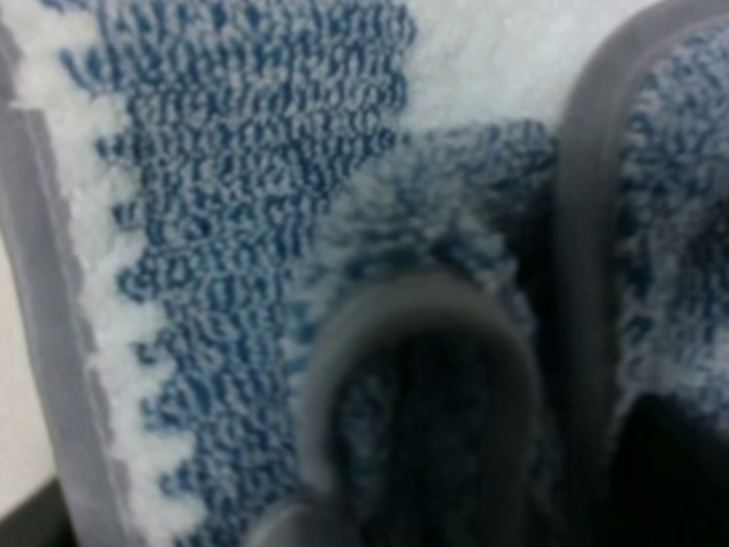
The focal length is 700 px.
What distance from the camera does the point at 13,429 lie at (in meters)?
0.108

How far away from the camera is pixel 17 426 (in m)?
0.108

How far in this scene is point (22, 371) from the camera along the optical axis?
0.354 ft

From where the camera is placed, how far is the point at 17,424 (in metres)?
0.108

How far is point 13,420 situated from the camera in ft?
0.354
